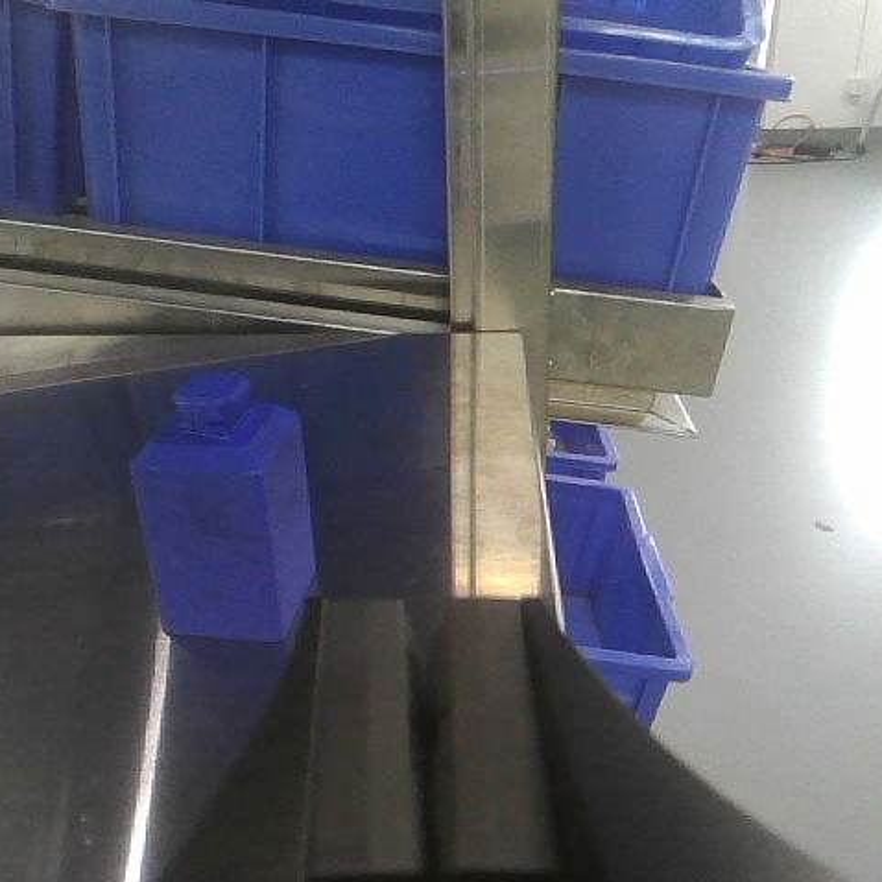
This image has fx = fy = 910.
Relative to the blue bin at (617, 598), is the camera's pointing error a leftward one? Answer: yes
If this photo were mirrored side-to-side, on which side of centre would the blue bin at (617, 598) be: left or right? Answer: left
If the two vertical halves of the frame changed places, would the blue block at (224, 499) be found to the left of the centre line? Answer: no
